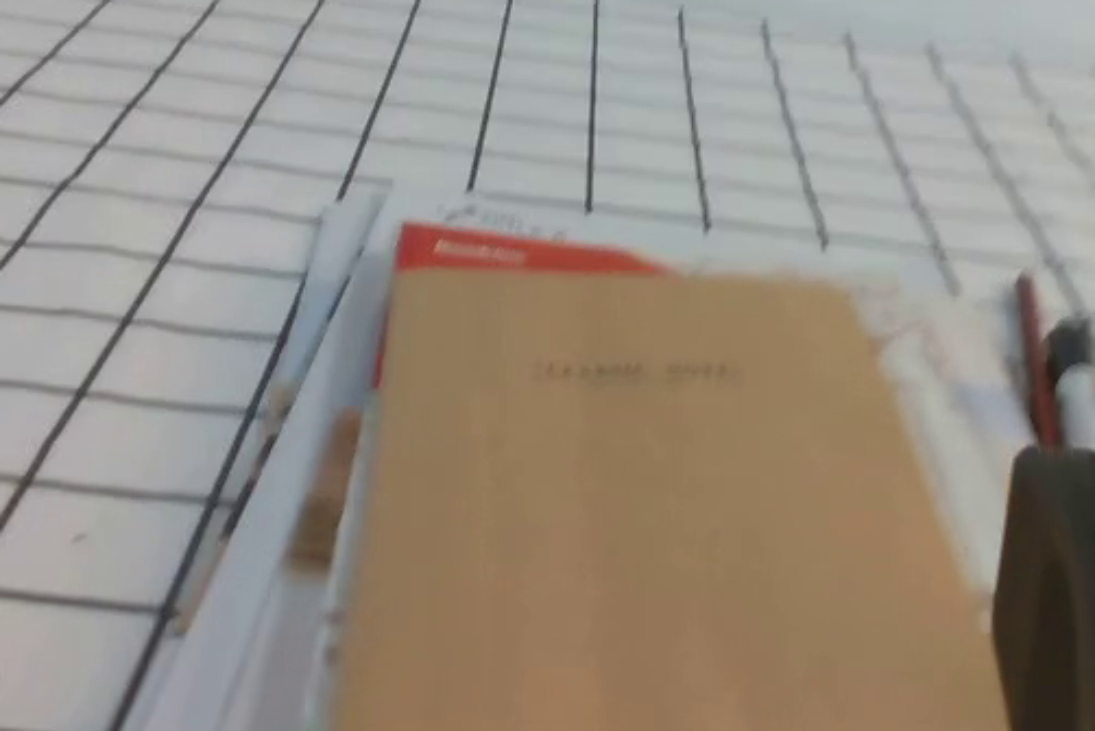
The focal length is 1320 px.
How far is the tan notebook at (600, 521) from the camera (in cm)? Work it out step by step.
True size ≈ 13.8 cm
Endpoints: (365, 521), (936, 521)
Size in pixels = 936 − 365 = 571 px
Distance from the camera = focal length × true size ÷ size in pixels = 1320 × 13.8 ÷ 571 = 31.9 cm
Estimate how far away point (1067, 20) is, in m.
0.750
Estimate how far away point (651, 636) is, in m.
0.281
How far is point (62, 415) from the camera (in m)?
0.370
